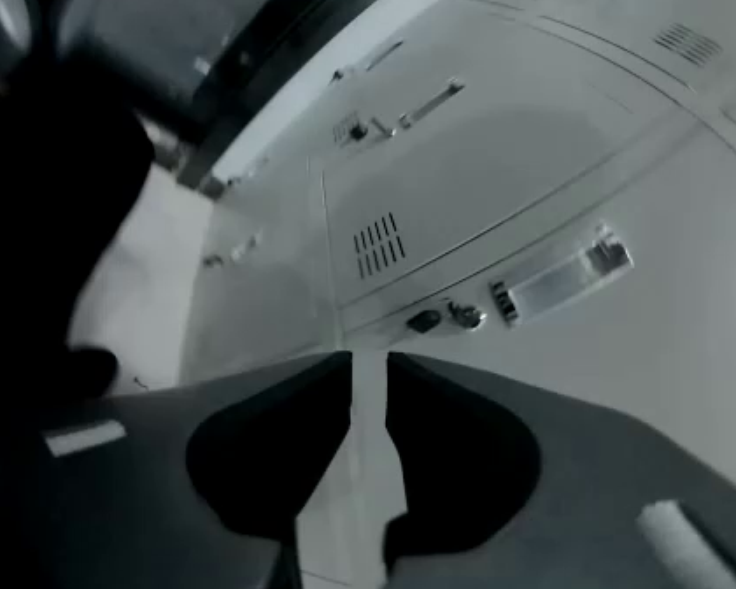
At what distance from the camera does the spot at (221, 354) appear? Report lengths in m. About 0.472 m
Relative to the camera, is the spot at (593, 72) farther off than the spot at (330, 174)? Answer yes or no. No
Nearer to camera: the spot at (295, 176), or the spot at (435, 258)? The spot at (435, 258)
